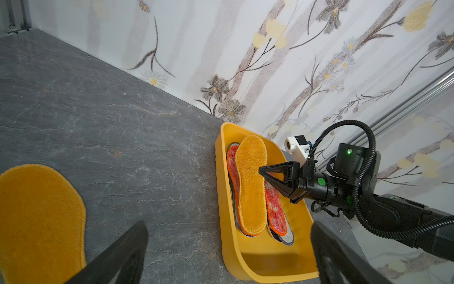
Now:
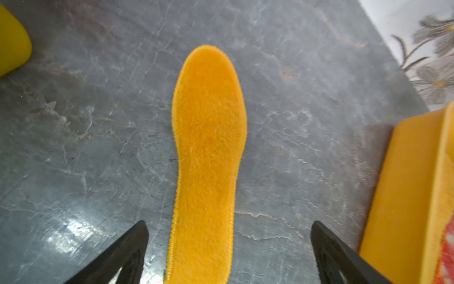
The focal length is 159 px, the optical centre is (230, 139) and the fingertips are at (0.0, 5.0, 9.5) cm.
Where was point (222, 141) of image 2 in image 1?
[56, 228]
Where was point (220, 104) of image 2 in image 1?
[44, 203]
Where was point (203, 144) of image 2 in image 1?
[31, 242]
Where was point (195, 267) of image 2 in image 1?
out of view
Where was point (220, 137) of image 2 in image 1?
[52, 226]
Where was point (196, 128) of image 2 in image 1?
[18, 234]
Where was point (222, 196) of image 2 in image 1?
[68, 271]
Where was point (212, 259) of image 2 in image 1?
out of view
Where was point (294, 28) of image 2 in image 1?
[113, 122]
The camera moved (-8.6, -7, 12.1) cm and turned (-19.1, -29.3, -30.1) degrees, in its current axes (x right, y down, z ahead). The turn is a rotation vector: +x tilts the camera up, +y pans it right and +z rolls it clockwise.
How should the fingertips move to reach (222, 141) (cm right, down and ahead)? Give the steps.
Same point in image 1: (56, 228)
Lens distortion: small
Corrected for the turn = (56, 228) rotated by (19.1, 29.3, 30.1) degrees = (177, 105)
Shift in x = 177 - 222 = -45 px
Pixels from centre = 177 - 230 = -53 px
Depth = (focal length × move right - pixels from centre × move ahead) / shift = (159 × (-8.6) - (-53) × 12.1) / (-45) = (-1367.4 - (-641.3)) / (-45) = -726.1 / (-45) = 16.1 cm
Right of the camera = (x - centre x) × depth / focal length = (222 - 230) × 16.1 / 159 = -0.8 cm
Down from the camera = (y - centre y) × depth / focal length = (141 - 139) × 16.1 / 159 = 0.2 cm
Offset = (right, down, depth) - fingertips = (-0.8, 0.2, 16.1) - (0.0, 5.0, 9.5) = (-0.8, -4.8, 6.6) cm
Is that point where the fingertips would close? no
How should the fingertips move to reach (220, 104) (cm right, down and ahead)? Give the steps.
Same point in image 1: (44, 203)
Lens distortion: small
Corrected for the turn = (44, 203) rotated by (19.1, 29.3, 30.1) degrees = (176, 85)
Shift in x = 176 - 220 = -44 px
Pixels from centre = 176 - 230 = -54 px
Depth = (focal length × move right - pixels from centre × move ahead) / shift = (159 × (-8.6) - (-54) × 12.1) / (-44) = (-1367.4 - (-653.4)) / (-44) = -714 / (-44) = 16.2 cm
Right of the camera ≈ -1.1 cm
Down from the camera ≈ -3.4 cm
Offset = (right, down, depth) - fingertips = (-1.1, -3.4, 16.2) - (0.0, 5.0, 9.5) = (-1.1, -8.4, 6.7) cm
Is that point where the fingertips would close? no
